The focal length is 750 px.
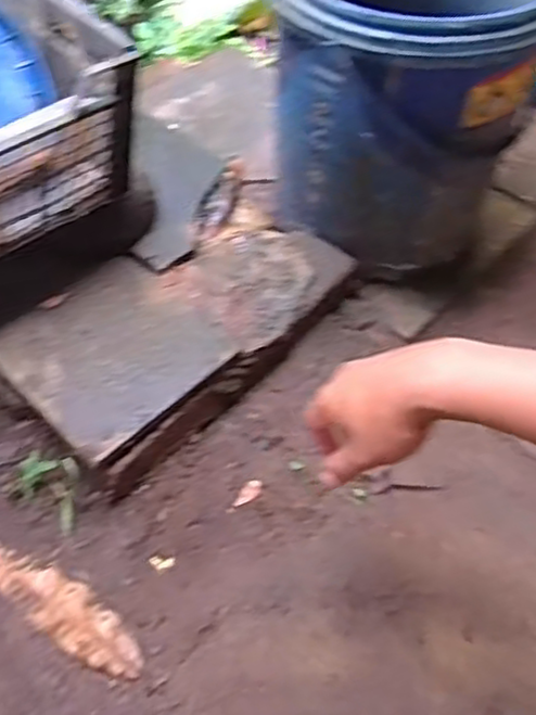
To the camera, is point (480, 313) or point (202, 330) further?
point (480, 313)

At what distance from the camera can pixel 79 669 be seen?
0.69 metres

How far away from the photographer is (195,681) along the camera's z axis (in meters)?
0.70

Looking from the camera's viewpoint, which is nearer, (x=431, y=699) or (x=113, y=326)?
(x=431, y=699)

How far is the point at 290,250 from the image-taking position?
897mm

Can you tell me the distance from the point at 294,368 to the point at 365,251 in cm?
16.7

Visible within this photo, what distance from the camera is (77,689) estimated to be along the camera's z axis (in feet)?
2.25

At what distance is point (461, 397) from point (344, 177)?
1.376 feet

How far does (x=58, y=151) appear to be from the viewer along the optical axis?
698 millimetres

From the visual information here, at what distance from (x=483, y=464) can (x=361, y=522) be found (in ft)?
0.47

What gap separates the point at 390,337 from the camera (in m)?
0.90

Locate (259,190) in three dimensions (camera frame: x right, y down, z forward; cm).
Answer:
(-1.2, -24.5, 107.8)

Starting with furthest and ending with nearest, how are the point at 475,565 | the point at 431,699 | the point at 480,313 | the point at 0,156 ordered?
1. the point at 480,313
2. the point at 475,565
3. the point at 431,699
4. the point at 0,156

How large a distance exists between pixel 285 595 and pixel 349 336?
0.30 m

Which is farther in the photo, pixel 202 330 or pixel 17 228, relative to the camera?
pixel 202 330

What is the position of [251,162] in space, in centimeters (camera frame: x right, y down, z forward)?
(-2.5, -28.9, 108.0)

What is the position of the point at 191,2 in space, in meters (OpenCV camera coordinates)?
(-0.169, -0.807, 1.600)

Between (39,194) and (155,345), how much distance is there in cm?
19.9

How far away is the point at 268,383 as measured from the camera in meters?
0.85

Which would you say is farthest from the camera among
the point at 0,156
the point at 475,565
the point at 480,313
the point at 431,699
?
the point at 480,313

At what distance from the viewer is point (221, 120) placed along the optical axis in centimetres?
114.1

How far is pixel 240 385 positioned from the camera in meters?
0.81

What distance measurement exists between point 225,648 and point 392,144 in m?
0.51
